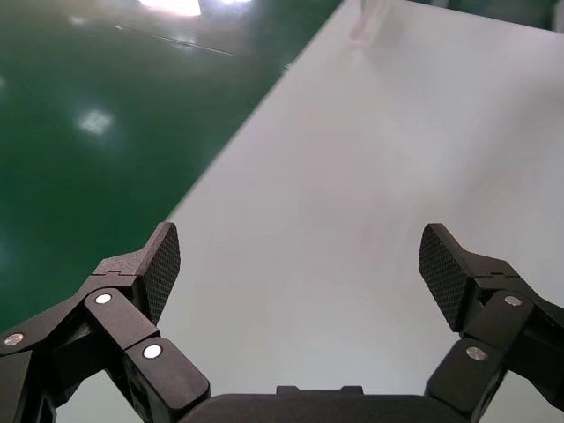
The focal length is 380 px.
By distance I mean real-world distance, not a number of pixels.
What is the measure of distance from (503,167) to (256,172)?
0.304 meters

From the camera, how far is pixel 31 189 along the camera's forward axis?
1.757 ft

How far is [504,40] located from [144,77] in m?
0.605

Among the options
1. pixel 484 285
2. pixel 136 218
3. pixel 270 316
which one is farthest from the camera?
pixel 136 218

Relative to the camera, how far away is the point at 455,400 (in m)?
0.071

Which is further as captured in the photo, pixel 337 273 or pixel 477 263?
pixel 337 273

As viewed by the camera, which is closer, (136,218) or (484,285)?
(484,285)

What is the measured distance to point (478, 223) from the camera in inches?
16.86

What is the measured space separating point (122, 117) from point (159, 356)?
62.1cm

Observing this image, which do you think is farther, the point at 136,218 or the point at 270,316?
the point at 136,218

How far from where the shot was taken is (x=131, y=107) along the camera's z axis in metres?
0.643

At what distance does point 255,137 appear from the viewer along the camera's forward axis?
0.495 metres

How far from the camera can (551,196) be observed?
17.67 inches

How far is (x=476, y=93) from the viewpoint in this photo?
1.780 ft

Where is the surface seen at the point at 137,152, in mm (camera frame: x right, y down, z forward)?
(-224, -92, 589)

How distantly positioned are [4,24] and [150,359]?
914 mm

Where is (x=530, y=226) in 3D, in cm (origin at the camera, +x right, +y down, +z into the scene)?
(27.5, 1.7, 42.6)

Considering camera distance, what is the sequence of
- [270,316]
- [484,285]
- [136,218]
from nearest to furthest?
[484,285] → [270,316] → [136,218]

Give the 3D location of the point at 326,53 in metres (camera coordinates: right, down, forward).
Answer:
(0.067, -0.239, 0.581)

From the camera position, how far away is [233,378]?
1.142ft

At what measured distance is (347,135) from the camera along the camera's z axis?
499 millimetres

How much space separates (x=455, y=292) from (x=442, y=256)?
0.59 inches

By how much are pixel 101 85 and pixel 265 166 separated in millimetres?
391
